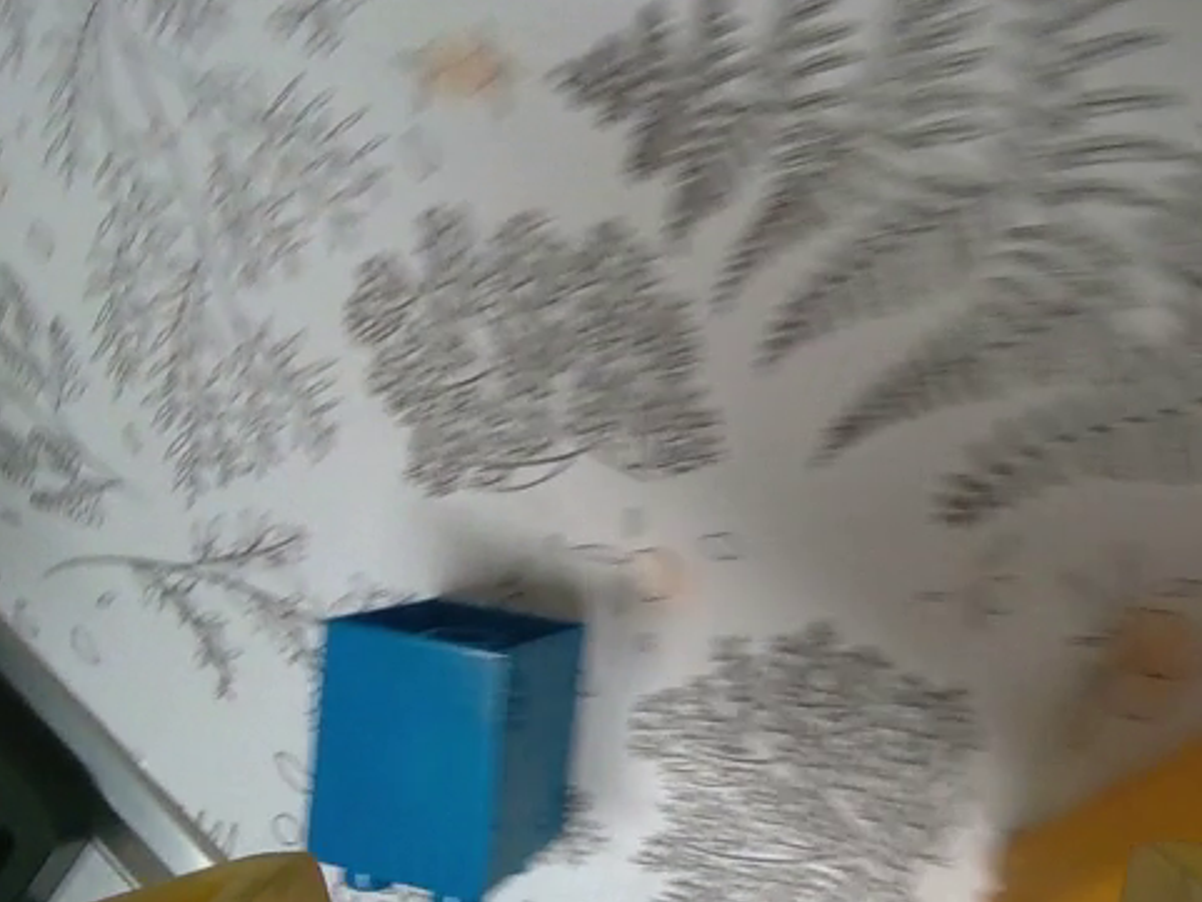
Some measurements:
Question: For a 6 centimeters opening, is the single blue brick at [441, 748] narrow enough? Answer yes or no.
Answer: yes

